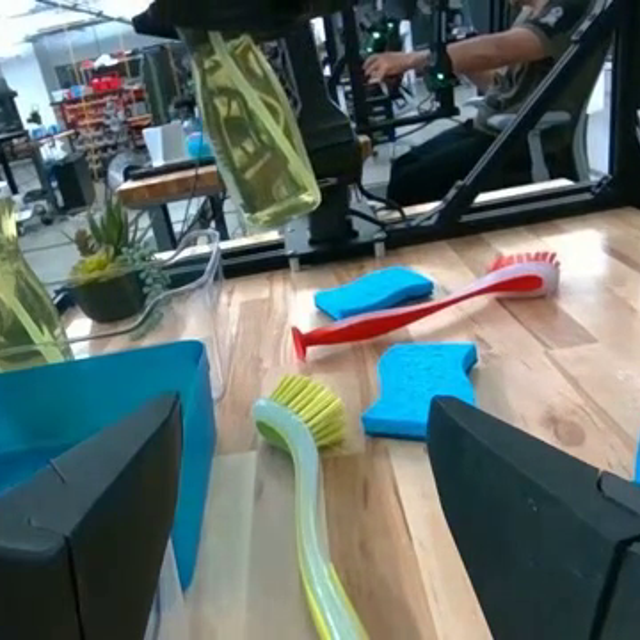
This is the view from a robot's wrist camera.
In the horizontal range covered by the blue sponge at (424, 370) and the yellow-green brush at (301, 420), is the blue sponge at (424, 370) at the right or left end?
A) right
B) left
A) right
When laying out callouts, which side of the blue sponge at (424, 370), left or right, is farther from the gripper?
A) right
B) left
A) right
